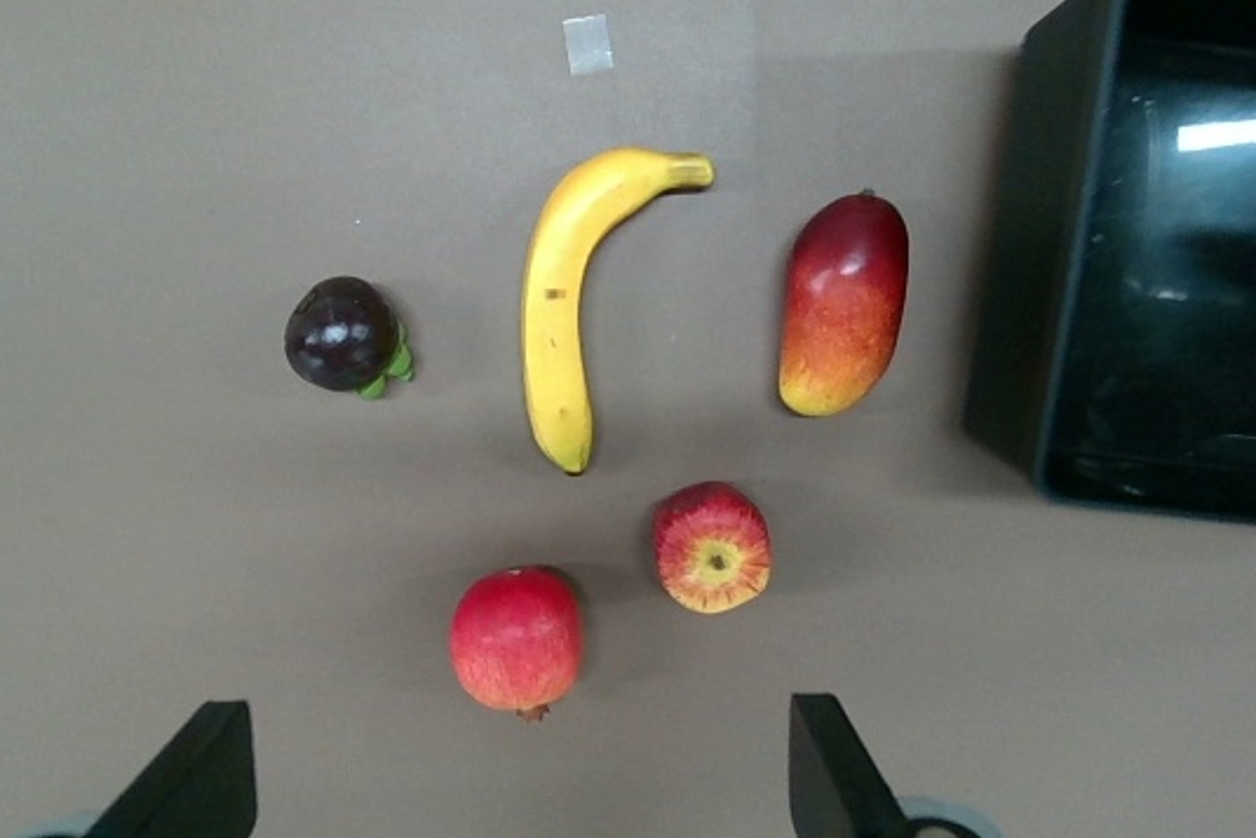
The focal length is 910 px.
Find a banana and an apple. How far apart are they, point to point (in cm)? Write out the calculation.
Banana: at (611, 186), depth ~ 47.9 cm
Apple: at (710, 538), depth ~ 48.3 cm
Offset in the image plane ~ 19.3 cm
Depth offset = 48.3 - 47.9 = 0.4 cm
Total distance = sqrt(offset in the image plane**2 + depth offset**2) = sqrt(19.3**2 + 0.4**2) = 19.3 cm
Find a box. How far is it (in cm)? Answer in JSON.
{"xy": [1149, 369], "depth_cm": 51.5}
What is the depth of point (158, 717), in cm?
57.5
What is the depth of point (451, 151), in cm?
51.0
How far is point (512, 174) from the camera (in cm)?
51.2
